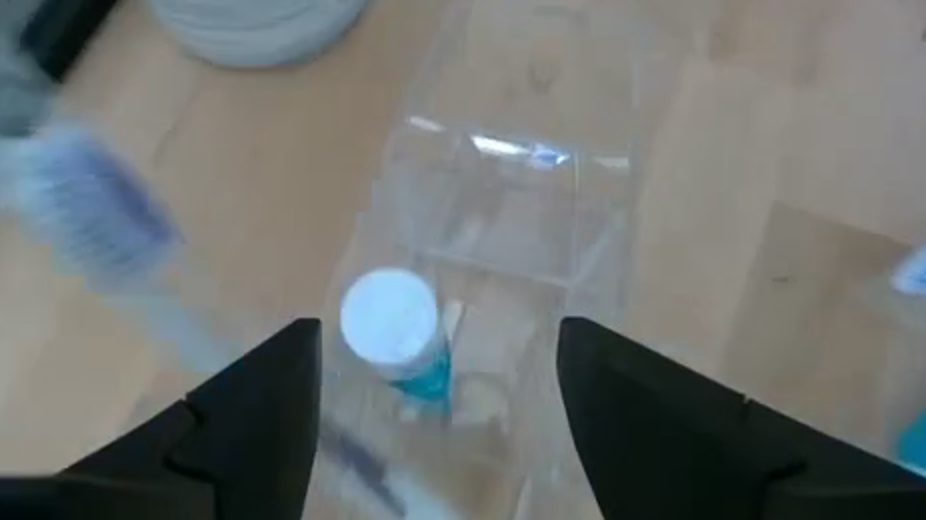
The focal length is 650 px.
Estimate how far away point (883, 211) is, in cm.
23.4
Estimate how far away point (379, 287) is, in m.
0.149
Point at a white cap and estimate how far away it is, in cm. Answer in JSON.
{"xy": [387, 303], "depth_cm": 14.7}
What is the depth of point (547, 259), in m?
0.243
